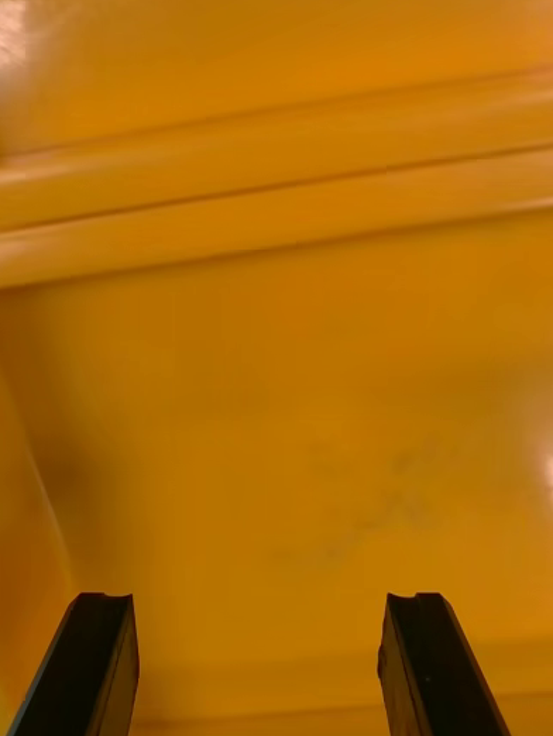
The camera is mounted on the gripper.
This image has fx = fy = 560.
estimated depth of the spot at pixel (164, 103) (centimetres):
19
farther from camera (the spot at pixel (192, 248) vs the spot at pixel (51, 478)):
spot at pixel (51, 478)
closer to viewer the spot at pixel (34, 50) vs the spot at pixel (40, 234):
spot at pixel (40, 234)
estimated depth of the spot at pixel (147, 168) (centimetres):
14
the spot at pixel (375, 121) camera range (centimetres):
13
